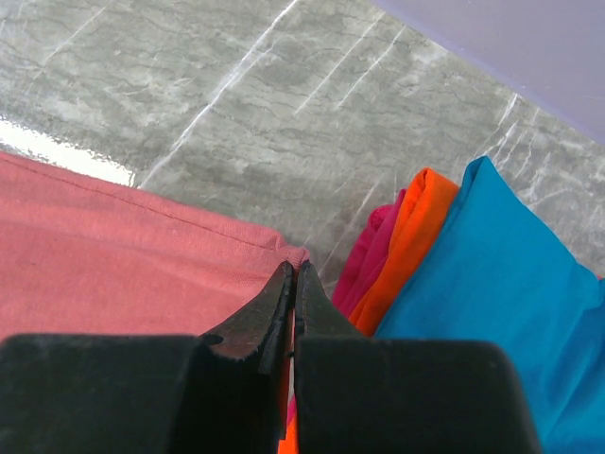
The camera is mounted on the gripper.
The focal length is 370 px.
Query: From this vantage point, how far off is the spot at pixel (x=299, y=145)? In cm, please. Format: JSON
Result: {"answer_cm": 23.1}
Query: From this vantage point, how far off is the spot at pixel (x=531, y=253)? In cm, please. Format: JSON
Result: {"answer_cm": 20.2}
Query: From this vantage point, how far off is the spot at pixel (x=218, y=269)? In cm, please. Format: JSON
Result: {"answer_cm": 21.2}
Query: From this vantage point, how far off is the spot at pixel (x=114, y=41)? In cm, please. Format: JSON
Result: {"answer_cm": 20.2}
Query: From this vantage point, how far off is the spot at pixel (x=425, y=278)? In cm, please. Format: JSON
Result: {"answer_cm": 17.9}
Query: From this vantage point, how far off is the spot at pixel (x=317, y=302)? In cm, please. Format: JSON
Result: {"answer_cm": 10.1}
